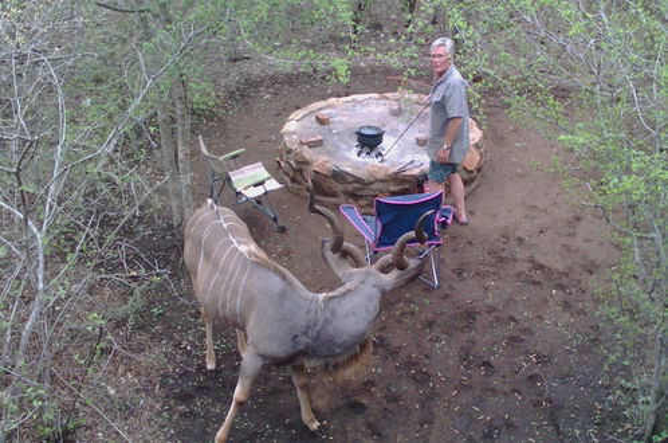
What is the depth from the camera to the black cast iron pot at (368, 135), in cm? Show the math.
Edges: (355, 132), (384, 132)
Real size parallel to the image plane ≈ 30.0 cm
Apparent size = 384 - 355 = 29 px
Focal length ≈ 700 px
Depth = focal length × real size / apparent size = 700 × 30.0 / 29 = 724.1 cm
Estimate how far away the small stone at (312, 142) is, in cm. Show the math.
Edges: (301, 144), (323, 139)
Real size parallel to the image plane ≈ 23.5 cm
Apparent size = √((323 - 301)² + (144 - 139)²) = 23 px
Depth = focal length × real size / apparent size = 700 × 23.5 / 23 = 715.2 cm
